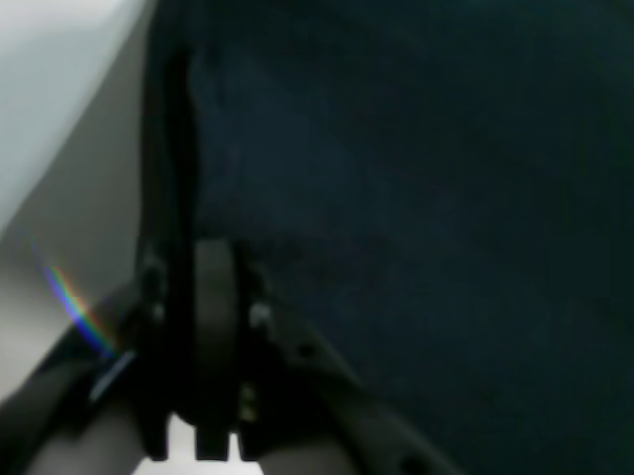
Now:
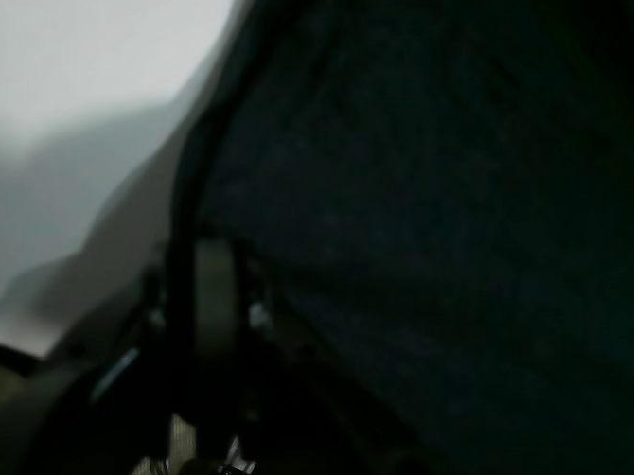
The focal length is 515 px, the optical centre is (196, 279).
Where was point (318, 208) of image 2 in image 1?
out of view
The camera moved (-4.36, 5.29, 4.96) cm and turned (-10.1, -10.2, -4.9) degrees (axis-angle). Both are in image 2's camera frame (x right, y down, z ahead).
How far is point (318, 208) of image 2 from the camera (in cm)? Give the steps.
In image 1: out of view, so can't triangulate
Depth by eye ~ 13.7 cm
